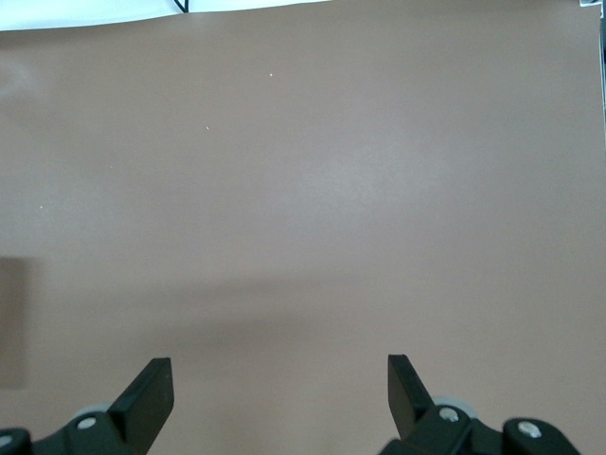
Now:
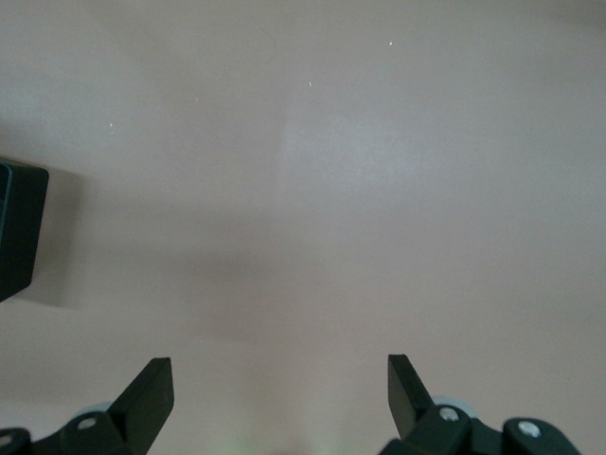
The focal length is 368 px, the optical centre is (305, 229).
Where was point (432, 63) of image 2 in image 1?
[313, 82]
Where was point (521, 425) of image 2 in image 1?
on the gripper
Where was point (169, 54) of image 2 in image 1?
[79, 134]
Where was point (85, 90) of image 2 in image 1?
[13, 182]
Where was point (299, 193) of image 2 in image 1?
[221, 229]
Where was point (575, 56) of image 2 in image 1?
[444, 42]
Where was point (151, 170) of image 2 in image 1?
[83, 239]
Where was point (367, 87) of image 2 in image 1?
[260, 118]
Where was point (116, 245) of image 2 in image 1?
[65, 316]
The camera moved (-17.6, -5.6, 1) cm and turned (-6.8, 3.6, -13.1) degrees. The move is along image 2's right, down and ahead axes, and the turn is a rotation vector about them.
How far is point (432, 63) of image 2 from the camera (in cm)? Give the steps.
In image 1: (313, 82)
Lens distortion: small
Corrected for the turn = (313, 82) rotated by (6.8, -3.6, 13.1) degrees = (330, 33)
Parallax in x = 330 - 432 = -102 px
Pixels from centre = 330 - 305 = 25 px
Depth = (focal length * move right - pixels from centre * move ahead) / parallax = (368 * (-17.6) - 25 * 1) / (-102) = (-6476.8 - 25) / (-102) = -6501.8 / (-102) = 63.7 cm
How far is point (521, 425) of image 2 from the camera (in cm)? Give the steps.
In image 1: it moves with the camera, so can't triangulate
Depth by eye ≈ 9.7 cm
